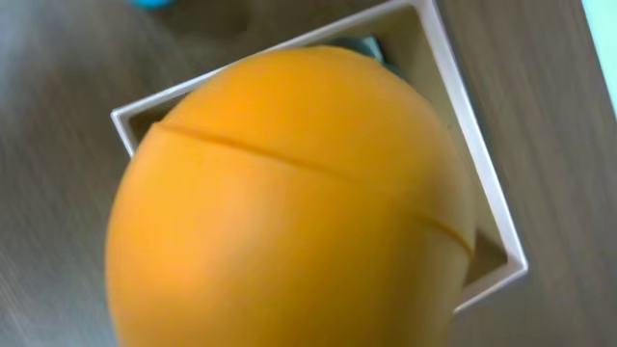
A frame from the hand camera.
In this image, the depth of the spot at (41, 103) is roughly 23.7 centimeters.
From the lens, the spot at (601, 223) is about 33.5 centimeters away.
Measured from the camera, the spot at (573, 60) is 32.2 centimeters away.
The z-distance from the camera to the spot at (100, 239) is 24.7 centimeters.
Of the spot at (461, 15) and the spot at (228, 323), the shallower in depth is the spot at (228, 323).
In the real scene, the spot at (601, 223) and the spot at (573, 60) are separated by 17.7 centimeters, point to point.
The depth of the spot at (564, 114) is 32.2 centimeters.
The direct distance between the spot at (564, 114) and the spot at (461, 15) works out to 15.1 centimeters.
